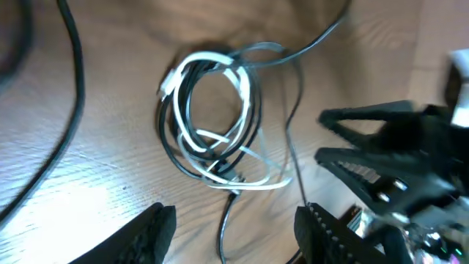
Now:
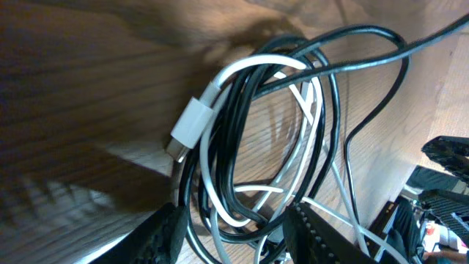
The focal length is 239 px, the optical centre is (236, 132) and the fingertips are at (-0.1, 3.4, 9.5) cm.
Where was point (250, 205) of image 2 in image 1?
[207, 147]
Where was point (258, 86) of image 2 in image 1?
[203, 69]
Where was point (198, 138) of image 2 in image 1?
[172, 90]
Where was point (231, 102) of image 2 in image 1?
[189, 75]
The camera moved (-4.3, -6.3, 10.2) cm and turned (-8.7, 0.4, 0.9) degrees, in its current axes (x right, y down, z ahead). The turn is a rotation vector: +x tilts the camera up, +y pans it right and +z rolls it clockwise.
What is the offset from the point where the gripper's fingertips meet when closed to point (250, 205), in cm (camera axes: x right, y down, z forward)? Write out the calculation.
In image 1: (207, 147)
Lens distortion: small
With the camera's turn undone = (207, 147) rotated by (8.7, -0.4, -0.9) degrees = (205, 111)
Shift in y = 111 - 205 = -94 px
Pixels from centre = 111 - 132 = -21 px
Depth = (focal length · move down - pixels from centre · move ahead) / shift = (239 · (-6.3) - (-21) · 10.2) / (-94) = (-1505.7 - (-214.2)) / (-94) = -1291.5 / (-94) = 13.7 cm
Right of the camera = (x - centre x) · depth / focal length = (250 - 236) · 13.7 / 239 = 0.8 cm
Down from the camera = (y - centre y) · depth / focal length = (205 - 132) · 13.7 / 239 = 4.2 cm
From the fingertips = (right, down, depth) - fingertips = (0.8, 4.2, 13.7) - (-0.1, 3.4, 9.5) = (0.9, 0.8, 4.2) cm
Is that point where the fingertips would close? no
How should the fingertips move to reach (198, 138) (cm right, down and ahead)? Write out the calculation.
In image 1: (172, 90)
Lens distortion: small
With the camera's turn undone = (172, 90) rotated by (8.7, -0.4, -0.9) degrees = (167, 52)
Shift in y = 52 - 138 = -86 px
Pixels from centre = 52 - 132 = -80 px
Depth = (focal length · move down - pixels from centre · move ahead) / shift = (239 · (-6.3) - (-80) · 10.2) / (-86) = (-1505.7 - (-816)) / (-86) = -689.7 / (-86) = 8.0 cm
Right of the camera = (x - centre x) · depth / focal length = (198 - 236) · 8.0 / 239 = -1.3 cm
Down from the camera = (y - centre y) · depth / focal length = (138 - 132) · 8.0 / 239 = 0.2 cm
From the fingertips = (right, down, depth) - fingertips = (-1.3, 0.2, 8.0) - (-0.1, 3.4, 9.5) = (-1.2, -3.2, -1.5) cm
Is that point where the fingertips would close? no
